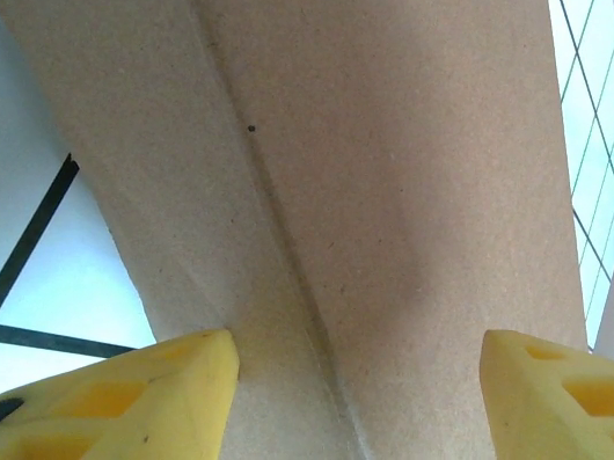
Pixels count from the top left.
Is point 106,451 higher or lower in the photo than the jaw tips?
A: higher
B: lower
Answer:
B: lower
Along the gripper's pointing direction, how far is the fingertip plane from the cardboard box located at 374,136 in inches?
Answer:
0.7 inches
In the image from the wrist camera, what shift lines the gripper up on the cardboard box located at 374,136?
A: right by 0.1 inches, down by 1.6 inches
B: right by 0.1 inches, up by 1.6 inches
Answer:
B: right by 0.1 inches, up by 1.6 inches
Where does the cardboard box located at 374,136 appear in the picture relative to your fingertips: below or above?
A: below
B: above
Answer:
B: above
